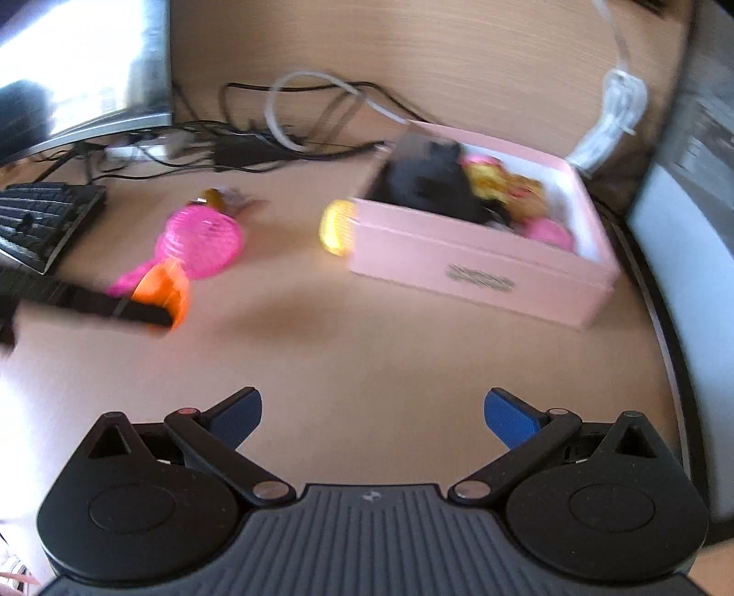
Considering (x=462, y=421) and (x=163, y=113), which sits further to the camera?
(x=163, y=113)

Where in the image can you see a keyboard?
(41, 220)

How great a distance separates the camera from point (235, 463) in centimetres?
6.4

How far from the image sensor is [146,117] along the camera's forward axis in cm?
28.8

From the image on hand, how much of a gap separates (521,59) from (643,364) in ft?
1.121

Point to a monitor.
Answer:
(83, 64)

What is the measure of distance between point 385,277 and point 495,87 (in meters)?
0.275

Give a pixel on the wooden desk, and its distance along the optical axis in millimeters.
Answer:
[413, 358], 228 millimeters

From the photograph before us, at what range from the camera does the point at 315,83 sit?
0.365 m

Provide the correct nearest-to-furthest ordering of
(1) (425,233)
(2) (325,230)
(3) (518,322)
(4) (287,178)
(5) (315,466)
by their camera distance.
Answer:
(5) (315,466), (1) (425,233), (3) (518,322), (2) (325,230), (4) (287,178)

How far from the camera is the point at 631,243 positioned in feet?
0.956

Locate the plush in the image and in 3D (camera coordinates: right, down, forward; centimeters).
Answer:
(427, 179), at (4.1, -9.8, 24.2)

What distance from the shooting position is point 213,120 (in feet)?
1.412

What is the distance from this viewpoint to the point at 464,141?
0.343 m

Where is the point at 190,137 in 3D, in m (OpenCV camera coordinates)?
(-0.286, -0.274, 0.440)

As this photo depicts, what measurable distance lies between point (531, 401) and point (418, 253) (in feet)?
0.428

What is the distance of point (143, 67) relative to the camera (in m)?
0.246

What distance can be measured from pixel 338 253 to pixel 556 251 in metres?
0.168

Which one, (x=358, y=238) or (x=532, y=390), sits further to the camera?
(x=358, y=238)

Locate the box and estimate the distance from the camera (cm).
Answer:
(477,271), 23.8 cm

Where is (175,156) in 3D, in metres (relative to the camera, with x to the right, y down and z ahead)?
(-0.296, -0.233, 0.421)

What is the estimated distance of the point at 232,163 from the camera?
38.2cm
